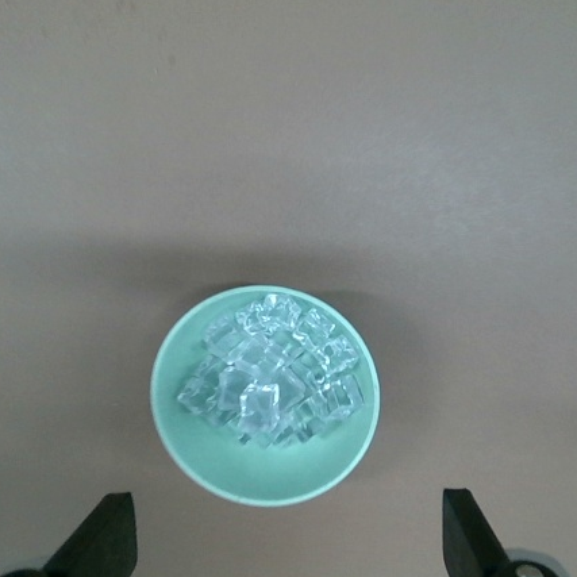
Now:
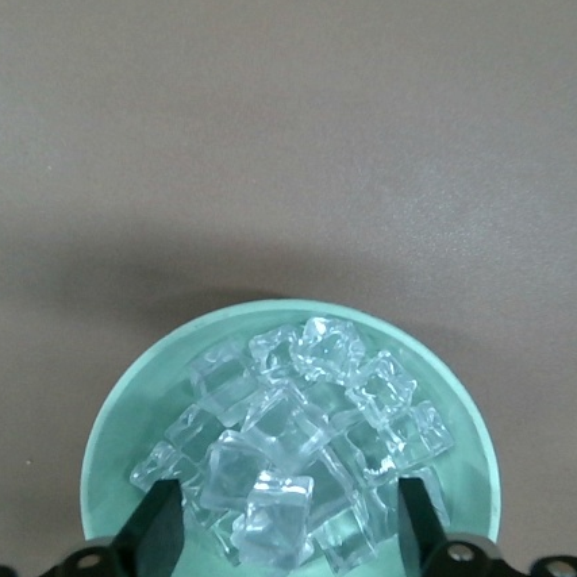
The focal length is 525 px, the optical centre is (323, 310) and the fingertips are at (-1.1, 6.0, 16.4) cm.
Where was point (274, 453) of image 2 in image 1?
[256, 374]
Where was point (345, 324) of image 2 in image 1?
[286, 297]
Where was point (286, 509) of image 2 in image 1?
[261, 399]
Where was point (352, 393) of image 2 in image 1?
[295, 335]
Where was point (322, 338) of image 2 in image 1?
[274, 305]
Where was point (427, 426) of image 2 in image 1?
[342, 349]
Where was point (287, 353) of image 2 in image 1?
[256, 317]
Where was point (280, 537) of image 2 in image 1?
[263, 417]
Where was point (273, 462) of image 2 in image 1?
[256, 379]
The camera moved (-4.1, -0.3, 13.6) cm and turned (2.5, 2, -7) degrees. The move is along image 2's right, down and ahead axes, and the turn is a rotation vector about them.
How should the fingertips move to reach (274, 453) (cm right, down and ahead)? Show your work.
In image 1: (256, 374)
Lens distortion: small
With the camera's turn undone = (256, 374) rotated by (-2.5, -2, 7) degrees = (228, 388)
Disparity in y = 388 - 453 = -65 px
Pixels from centre = 388 - 310 = 78 px
Depth = (focal length * move down - pixels from centre * move ahead) / disparity = (525 * (-0.3) - 78 * 13.6) / (-65) = (-157.5 - 1060.8) / (-65) = -1218.3 / (-65) = 18.7 cm
Right of the camera = (x - centre x) * depth / focal length = (274 - 323) * 18.7 / 525 = -1.7 cm
Down from the camera = (y - centre y) * depth / focal length = (453 - 310) * 18.7 / 525 = 5.1 cm
Offset = (right, down, depth) - fingertips = (-1.7, 5.1, 18.7) - (-1.1, 6.0, 16.4) = (-0.6, -0.9, 2.3) cm
Between the fingers? no
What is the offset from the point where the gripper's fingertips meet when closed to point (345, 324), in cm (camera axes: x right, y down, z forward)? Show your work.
In image 1: (286, 297)
Lens distortion: small
With the camera's turn undone = (286, 297) rotated by (-2.5, -2, 7) degrees = (268, 314)
Disparity in x = 268 - 345 = -77 px
Pixels from centre = 268 - 323 = -55 px
Depth = (focal length * move right - pixels from centre * move ahead) / disparity = (525 * (-4.1) - (-55) * 13.6) / (-77) = (-2152.5 - (-748)) / (-77) = -1404.5 / (-77) = 18.2 cm
Right of the camera = (x - centre x) * depth / focal length = (345 - 323) * 18.2 / 525 = 0.8 cm
Down from the camera = (y - centre y) * depth / focal length = (324 - 310) * 18.2 / 525 = 0.5 cm
Offset = (right, down, depth) - fingertips = (0.8, 0.5, 18.2) - (-1.1, 6.0, 16.4) = (1.9, -5.5, 1.8) cm
Between the fingers? no
